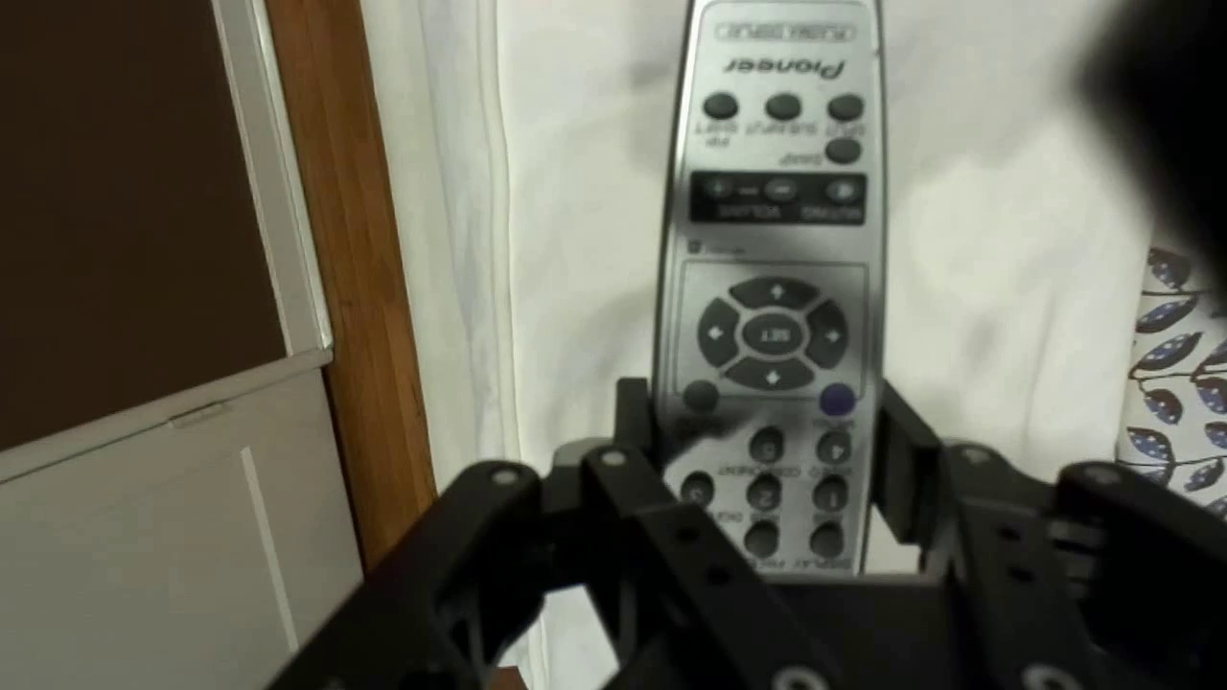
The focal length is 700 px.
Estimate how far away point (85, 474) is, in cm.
130.1
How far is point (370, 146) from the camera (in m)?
1.448
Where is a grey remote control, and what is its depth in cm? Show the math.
Location: (773, 247)
Edge pixels: (659, 284), (884, 291)
Size in pixels = √((884 - 659)² + (291 - 284)²) = 225 px
True size ≈ 4.7 cm
Distance from the camera = focal length · true size / size in pixels = 700 · 4.7 / 225 = 14.6 cm
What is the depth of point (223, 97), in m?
1.420
